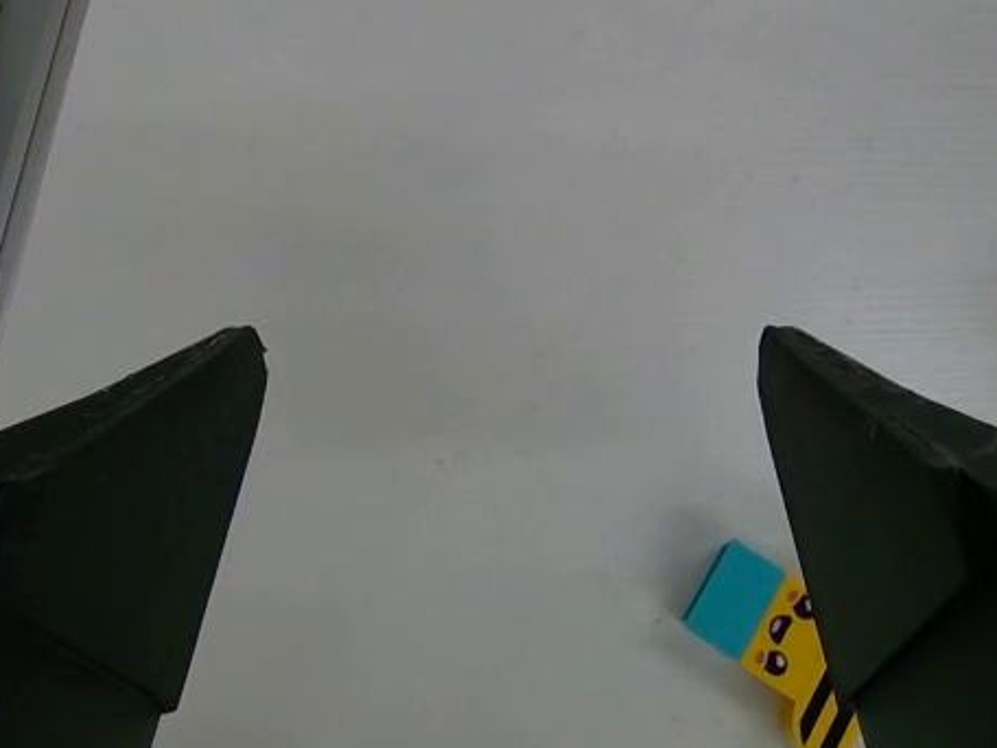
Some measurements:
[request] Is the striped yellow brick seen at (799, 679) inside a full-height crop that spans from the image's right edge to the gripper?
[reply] Yes.
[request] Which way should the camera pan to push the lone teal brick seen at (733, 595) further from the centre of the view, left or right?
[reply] Left.
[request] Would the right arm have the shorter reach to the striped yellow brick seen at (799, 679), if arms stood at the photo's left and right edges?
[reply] Yes.
